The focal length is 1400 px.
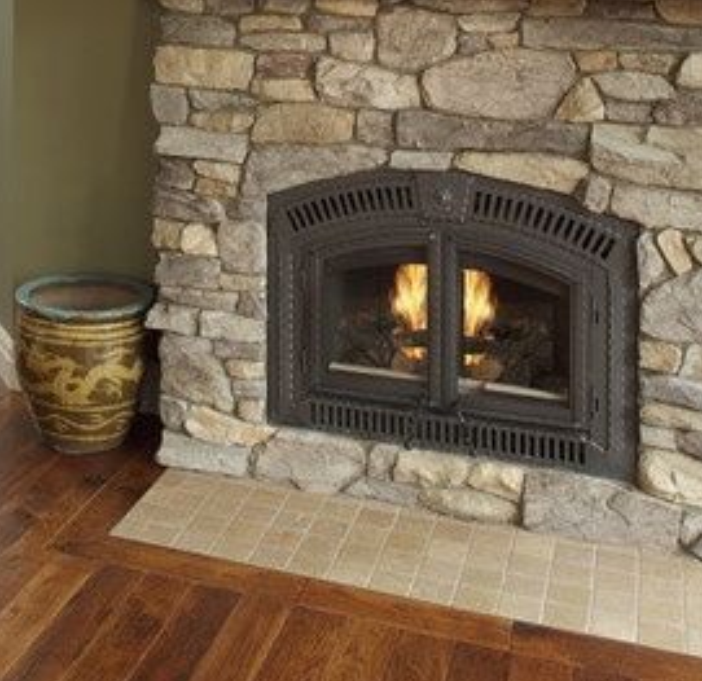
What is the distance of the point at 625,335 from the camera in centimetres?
356

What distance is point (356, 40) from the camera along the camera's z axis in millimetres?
3561

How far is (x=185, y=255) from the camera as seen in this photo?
3825 mm

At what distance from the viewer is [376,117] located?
3.60m

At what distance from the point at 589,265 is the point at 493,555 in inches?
29.3

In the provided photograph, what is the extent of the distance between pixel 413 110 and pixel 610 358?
78 cm

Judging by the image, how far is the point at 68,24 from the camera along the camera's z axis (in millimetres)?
4204

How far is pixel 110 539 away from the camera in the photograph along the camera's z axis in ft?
11.4

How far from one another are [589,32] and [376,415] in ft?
3.72

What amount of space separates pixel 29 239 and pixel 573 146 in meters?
1.82

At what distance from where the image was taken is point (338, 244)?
3.73m

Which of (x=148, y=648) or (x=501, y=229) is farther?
(x=501, y=229)

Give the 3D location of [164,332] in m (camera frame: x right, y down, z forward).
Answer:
(-0.52, -0.02, 3.90)

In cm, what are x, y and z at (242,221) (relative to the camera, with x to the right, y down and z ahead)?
(-29, -32, 377)

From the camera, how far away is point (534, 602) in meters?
3.29

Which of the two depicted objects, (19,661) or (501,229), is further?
(501,229)

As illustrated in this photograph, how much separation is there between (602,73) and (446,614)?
1316mm

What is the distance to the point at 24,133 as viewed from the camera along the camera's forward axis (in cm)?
432

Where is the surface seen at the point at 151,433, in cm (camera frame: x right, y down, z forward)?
(-60, 28, 421)

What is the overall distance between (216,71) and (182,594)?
4.51ft
